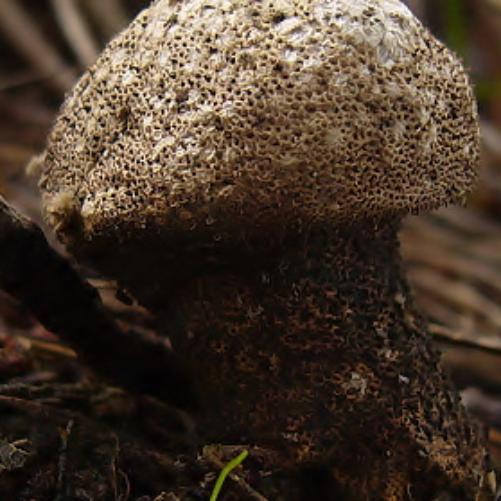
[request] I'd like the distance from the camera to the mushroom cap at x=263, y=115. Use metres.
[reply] Roughly 0.129 m from the viewpoint.
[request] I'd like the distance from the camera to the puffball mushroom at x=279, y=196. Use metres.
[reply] Roughly 0.130 m from the viewpoint.
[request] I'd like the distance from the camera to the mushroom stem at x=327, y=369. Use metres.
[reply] Roughly 0.143 m from the viewpoint.
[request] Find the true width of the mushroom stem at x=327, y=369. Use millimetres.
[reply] Roughly 26 mm.
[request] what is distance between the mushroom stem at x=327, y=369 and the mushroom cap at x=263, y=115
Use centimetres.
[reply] About 2.8 cm.
